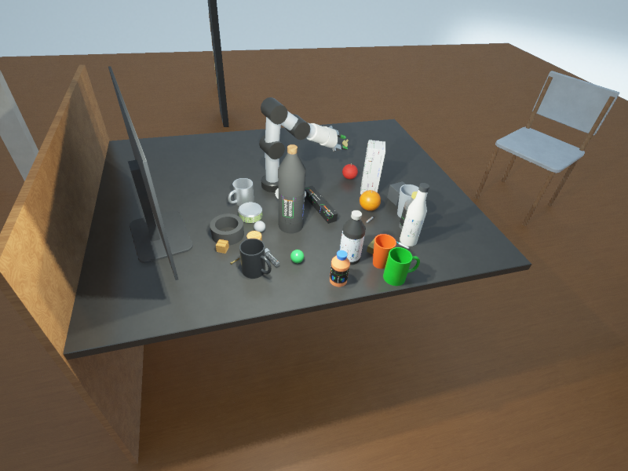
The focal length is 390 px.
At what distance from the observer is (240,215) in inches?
53.39

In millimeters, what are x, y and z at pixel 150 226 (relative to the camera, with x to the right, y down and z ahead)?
(-518, -29, 1220)

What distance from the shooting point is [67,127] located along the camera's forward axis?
4.017 feet

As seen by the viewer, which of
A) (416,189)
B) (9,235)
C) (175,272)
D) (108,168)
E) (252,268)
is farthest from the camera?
(108,168)

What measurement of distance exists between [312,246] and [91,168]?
2.851 feet

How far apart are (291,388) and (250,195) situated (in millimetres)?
883

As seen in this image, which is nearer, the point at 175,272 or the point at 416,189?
the point at 175,272

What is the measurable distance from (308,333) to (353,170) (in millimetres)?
850

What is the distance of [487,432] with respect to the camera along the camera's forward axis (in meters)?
1.611

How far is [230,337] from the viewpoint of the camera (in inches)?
74.01

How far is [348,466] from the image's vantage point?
4.872 ft

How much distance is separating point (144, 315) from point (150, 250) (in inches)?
9.94

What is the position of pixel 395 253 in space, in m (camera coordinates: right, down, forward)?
(0.250, 0.054, 1.184)

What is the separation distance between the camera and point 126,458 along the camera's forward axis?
1.465m

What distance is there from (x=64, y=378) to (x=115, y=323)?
93.8 centimetres

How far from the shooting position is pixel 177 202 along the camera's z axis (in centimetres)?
143.2

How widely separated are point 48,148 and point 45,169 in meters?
0.075

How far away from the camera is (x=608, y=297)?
221.2 cm

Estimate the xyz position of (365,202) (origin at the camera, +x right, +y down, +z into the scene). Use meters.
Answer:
(0.189, -0.123, 1.417)

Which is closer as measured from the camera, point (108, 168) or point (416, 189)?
point (416, 189)

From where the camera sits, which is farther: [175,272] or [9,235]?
[175,272]

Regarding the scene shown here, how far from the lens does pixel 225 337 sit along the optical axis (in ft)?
6.163

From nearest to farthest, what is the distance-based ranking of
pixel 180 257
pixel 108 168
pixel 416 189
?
1. pixel 180 257
2. pixel 416 189
3. pixel 108 168
